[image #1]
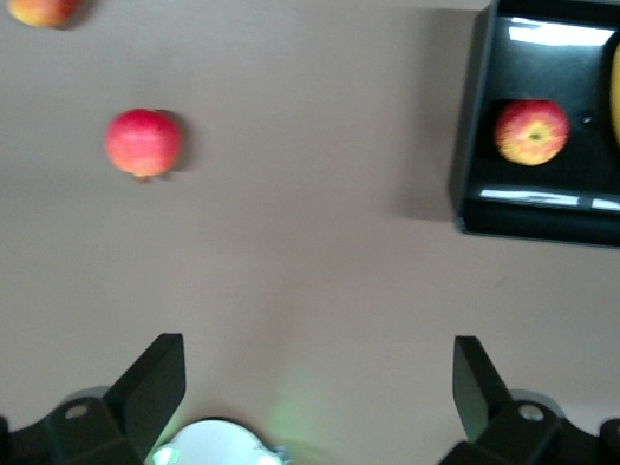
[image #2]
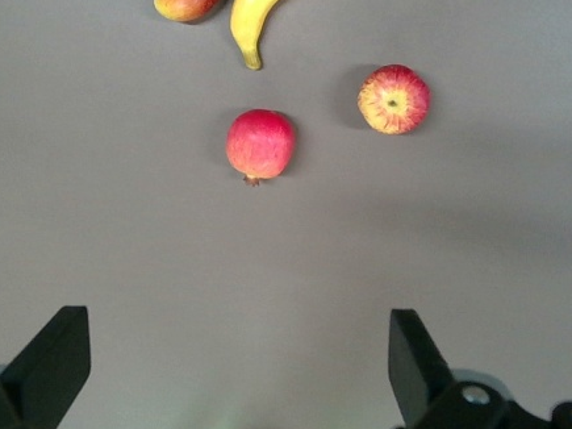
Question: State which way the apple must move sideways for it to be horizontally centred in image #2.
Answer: left

